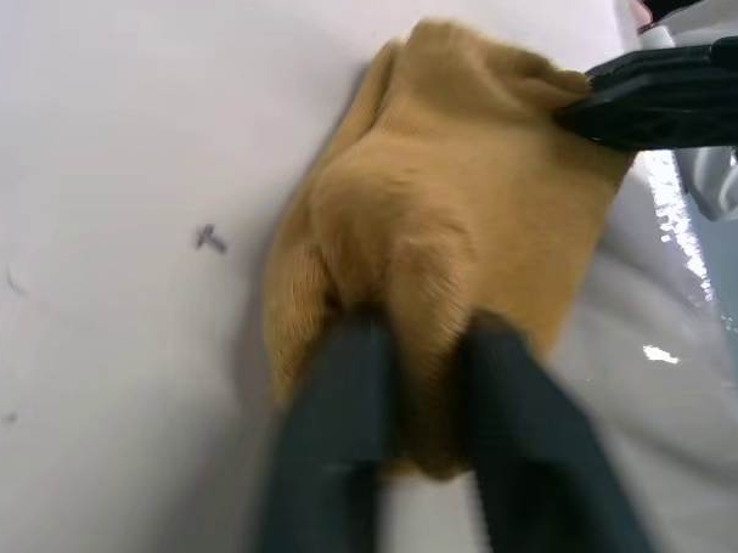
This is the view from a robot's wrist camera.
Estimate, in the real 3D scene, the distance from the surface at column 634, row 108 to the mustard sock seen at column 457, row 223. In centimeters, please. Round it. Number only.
11
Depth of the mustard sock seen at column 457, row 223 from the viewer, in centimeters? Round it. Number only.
9
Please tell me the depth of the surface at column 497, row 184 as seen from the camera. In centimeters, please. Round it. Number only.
14
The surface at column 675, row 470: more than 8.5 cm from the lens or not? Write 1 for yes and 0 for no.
1
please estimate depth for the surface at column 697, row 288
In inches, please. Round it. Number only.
7
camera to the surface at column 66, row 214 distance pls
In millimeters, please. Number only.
99
